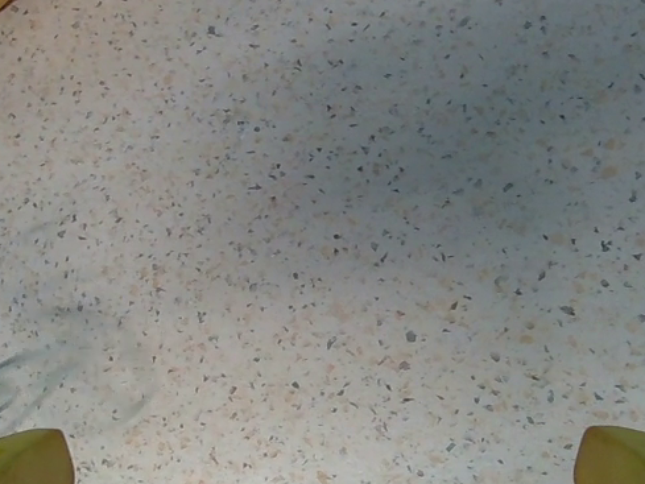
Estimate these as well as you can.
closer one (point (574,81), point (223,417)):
Point (574,81)
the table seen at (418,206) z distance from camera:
7.1 inches
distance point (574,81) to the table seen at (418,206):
2.5 inches
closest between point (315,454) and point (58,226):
Point (315,454)
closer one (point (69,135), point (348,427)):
Point (348,427)
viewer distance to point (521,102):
6.8 inches
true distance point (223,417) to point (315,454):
1.5 inches
